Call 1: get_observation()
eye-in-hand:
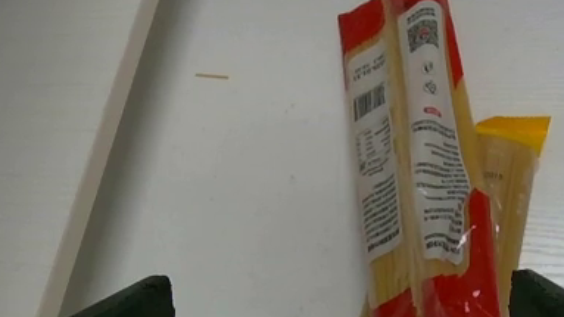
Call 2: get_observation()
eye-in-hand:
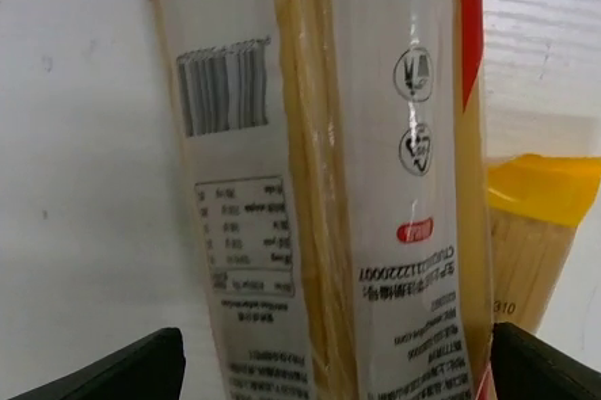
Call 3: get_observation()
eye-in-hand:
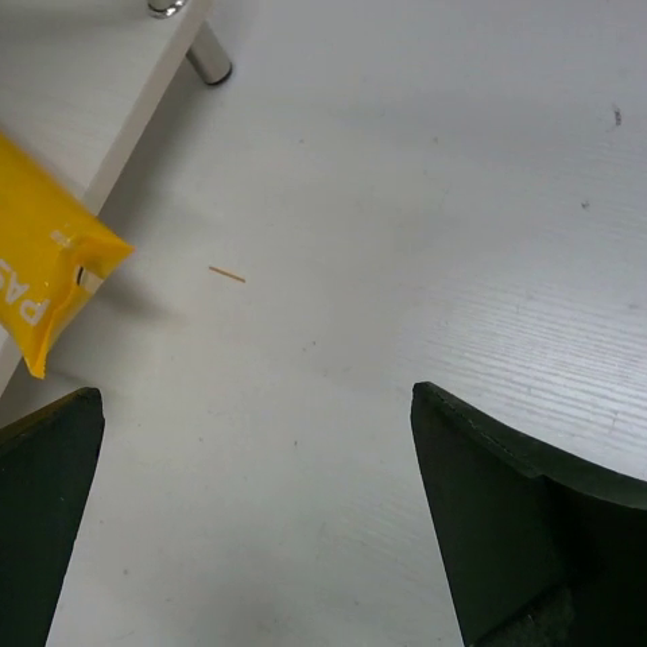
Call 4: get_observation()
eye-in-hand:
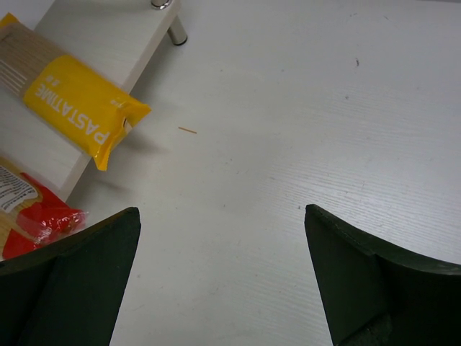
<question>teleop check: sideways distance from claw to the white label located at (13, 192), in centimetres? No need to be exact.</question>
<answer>About 22 cm left.</answer>
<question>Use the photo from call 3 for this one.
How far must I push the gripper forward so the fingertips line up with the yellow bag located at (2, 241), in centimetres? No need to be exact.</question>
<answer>Approx. 13 cm.</answer>
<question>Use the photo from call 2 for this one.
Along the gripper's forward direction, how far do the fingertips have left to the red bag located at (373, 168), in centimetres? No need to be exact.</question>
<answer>1 cm from the fingertips.</answer>
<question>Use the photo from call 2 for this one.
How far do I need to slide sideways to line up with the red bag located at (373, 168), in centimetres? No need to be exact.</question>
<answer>1 cm right, more or less.</answer>
